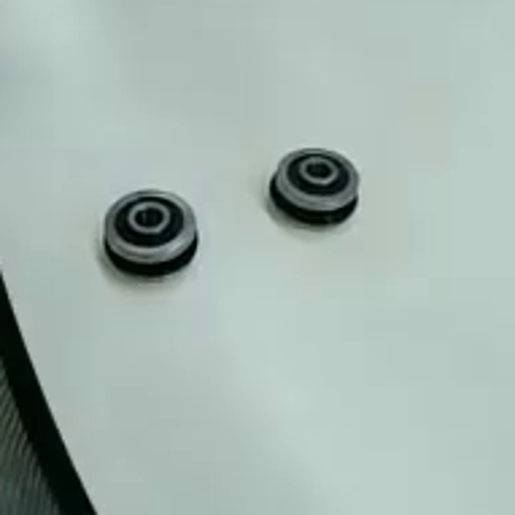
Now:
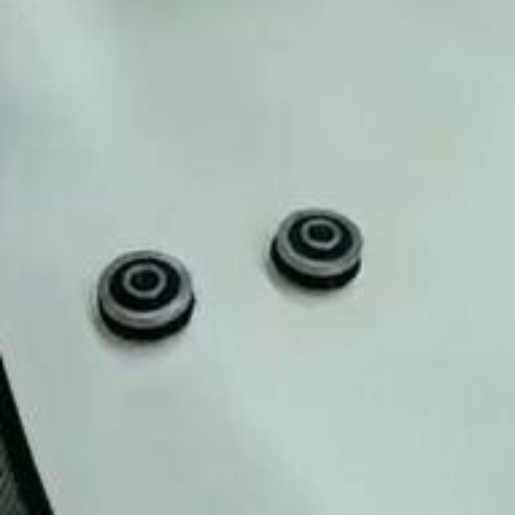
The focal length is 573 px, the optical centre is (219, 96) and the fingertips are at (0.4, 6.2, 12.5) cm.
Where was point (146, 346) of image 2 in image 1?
[152, 281]
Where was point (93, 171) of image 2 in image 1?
[92, 118]
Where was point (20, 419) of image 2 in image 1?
[30, 362]
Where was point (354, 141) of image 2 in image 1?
[346, 88]
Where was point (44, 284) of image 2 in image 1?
[50, 228]
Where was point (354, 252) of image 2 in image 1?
[351, 188]
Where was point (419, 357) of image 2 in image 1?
[417, 292]
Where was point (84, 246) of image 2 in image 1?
[88, 187]
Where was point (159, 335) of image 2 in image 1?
[163, 270]
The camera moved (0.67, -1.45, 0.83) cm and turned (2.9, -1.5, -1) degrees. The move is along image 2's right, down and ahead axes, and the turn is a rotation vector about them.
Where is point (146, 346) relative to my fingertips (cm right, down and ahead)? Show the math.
Match in image 1: (152, 281)
Lens distortion: too large to triangulate
Depth by eye ≈ 23.4 cm
Right of the camera ≈ -3.2 cm
Down from the camera ≈ 11.0 cm
Offset = (right, down, depth) − fingertips = (-3.2, 11.0, 23.4) − (0.4, 6.2, 12.5) = (-3.6, 4.8, 10.9) cm
Would the fingertips close on that exact spot? no
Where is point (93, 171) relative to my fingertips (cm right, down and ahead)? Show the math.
Match in image 1: (92, 118)
Lens distortion: small
Corrected for the turn = (92, 118) rotated by (-2.9, 1.5, 1) degrees = (107, 145)
Parallax in y = 145 − 171 = -26 px
Pixels from centre = 145 − 96 = 49 px
Depth = (focal length × move down − pixels from centre × move ahead) ÷ parallax = (573 × (-1.45) − 49 × 0.83) ÷ (-26) = (-830.85 − 40.67) ÷ (-26) = -871.52 ÷ (-26) = 33.5 cm
Right of the camera ≈ -7.5 cm
Down from the camera ≈ 4.5 cm
Offset = (right, down, depth) − fingertips = (-7.5, 4.5, 33.5) − (0.4, 6.2, 12.5) = (-7.9, -1.7, 21.0) cm
Would the fingertips close on that exact spot? no
